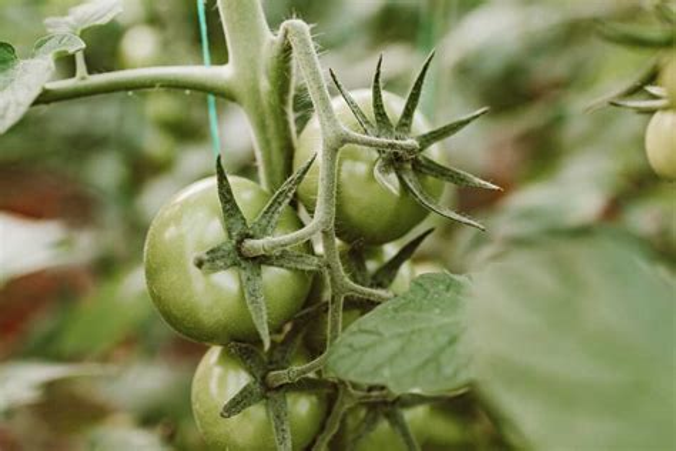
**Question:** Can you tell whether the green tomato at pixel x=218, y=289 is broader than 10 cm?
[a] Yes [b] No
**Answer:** [b]

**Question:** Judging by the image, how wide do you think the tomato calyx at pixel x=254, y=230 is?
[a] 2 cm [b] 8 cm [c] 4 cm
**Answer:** [c]

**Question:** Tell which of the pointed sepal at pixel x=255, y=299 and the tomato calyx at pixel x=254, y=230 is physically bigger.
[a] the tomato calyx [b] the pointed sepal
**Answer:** [a]

